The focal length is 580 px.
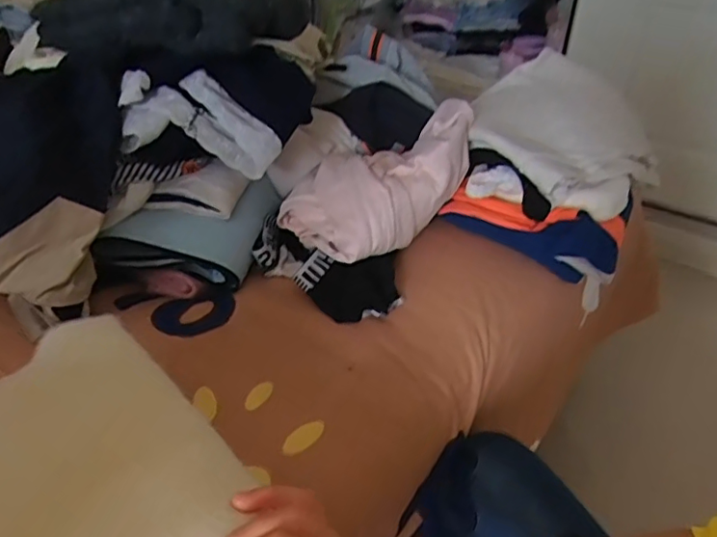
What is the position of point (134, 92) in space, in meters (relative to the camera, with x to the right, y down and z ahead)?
(-0.218, -0.172, 0.562)

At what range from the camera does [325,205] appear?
594mm

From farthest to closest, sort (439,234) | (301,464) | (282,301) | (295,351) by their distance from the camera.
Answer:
1. (439,234)
2. (282,301)
3. (295,351)
4. (301,464)

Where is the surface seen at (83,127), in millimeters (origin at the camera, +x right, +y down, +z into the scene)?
(-267, -136, 561)

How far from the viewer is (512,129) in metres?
0.72

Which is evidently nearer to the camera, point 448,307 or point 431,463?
point 431,463

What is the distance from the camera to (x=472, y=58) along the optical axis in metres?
1.66

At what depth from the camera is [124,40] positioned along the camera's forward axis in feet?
2.20

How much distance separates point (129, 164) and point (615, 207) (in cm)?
57.7

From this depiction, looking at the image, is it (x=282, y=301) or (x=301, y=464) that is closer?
(x=301, y=464)

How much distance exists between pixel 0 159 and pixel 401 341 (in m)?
0.41

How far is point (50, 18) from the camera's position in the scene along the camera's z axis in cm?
68.2

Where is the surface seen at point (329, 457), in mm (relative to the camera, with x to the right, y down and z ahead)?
(-24, 153, 470)

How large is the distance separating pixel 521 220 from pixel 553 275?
0.08 m

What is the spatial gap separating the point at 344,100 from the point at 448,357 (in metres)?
0.41

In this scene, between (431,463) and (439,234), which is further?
(439,234)

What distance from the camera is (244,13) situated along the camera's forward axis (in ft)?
2.17

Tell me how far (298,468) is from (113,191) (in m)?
0.33

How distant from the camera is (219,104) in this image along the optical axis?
0.59 metres

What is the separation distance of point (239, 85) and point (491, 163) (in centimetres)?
29.9

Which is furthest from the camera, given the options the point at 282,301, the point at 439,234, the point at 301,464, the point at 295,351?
the point at 439,234

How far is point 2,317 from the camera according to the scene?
56.0 cm

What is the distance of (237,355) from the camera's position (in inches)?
20.39
